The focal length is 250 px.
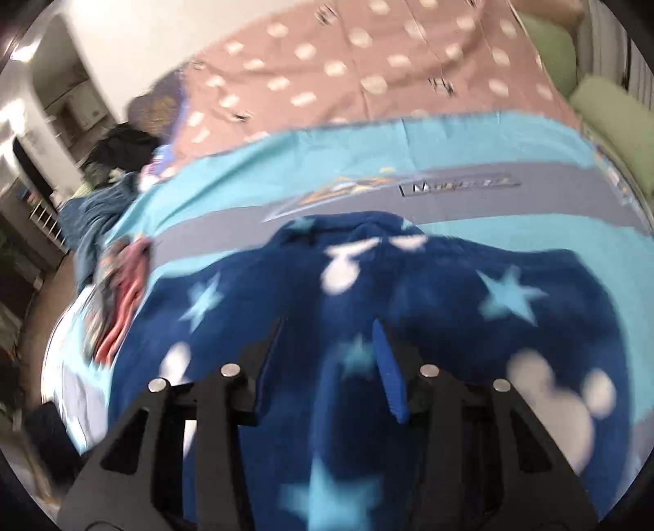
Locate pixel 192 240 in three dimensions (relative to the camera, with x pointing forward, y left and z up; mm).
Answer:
(388, 232, 31)

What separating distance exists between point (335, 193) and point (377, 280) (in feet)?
0.84

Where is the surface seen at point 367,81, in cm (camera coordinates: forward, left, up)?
(57.7, -11.3, 50.2)

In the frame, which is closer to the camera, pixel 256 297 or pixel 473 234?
pixel 256 297

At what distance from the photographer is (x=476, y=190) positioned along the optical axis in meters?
0.28

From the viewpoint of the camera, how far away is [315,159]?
0.54 m

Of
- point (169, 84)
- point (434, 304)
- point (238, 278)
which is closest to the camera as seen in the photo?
point (434, 304)

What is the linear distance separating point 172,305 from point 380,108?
2.013 feet

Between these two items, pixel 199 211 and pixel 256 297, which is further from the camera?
pixel 199 211

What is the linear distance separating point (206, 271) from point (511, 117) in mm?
714

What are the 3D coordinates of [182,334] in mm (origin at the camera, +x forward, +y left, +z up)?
(184, 126, -66)

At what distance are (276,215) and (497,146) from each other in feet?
1.54

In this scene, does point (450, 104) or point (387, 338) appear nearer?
point (387, 338)

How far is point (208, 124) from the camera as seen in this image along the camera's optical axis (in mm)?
753

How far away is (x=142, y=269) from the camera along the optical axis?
0.37 metres

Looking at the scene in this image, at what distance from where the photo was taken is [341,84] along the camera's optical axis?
60.3cm

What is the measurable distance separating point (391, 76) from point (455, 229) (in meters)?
0.60

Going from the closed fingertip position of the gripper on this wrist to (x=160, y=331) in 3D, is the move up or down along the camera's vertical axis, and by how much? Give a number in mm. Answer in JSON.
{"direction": "down", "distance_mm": 33}

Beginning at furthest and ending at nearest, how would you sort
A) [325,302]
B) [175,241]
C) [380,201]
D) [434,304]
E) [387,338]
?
1. [175,241]
2. [380,201]
3. [325,302]
4. [434,304]
5. [387,338]

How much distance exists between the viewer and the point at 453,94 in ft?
1.72

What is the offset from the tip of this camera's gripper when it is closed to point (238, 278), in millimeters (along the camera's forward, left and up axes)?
(70, 75, 20)

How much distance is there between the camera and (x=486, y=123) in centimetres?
45.4

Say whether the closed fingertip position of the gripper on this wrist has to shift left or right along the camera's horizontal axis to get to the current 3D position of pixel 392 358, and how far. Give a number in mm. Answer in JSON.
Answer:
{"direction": "right", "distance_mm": 22}

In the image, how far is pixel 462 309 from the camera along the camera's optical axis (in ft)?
0.45

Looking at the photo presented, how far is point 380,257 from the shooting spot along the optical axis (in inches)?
6.96

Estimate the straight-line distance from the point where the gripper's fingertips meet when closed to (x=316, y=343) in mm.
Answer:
25
